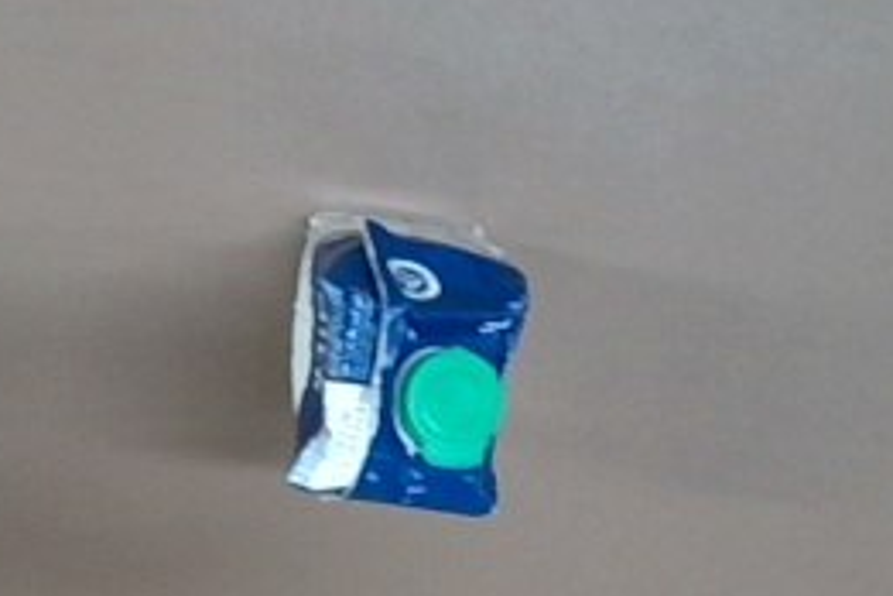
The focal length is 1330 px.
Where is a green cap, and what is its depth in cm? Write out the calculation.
Position in the image: (449, 388)
Edge pixels: (451, 347), (451, 467)
Size in pixels = 467 − 347 = 120 px
True size ≈ 3.6 cm
Distance = focal length × true size / size in pixels = 1330 × 3.6 / 120 = 39.9 cm
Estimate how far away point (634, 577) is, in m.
0.610
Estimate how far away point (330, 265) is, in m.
0.416
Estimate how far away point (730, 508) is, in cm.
60.0
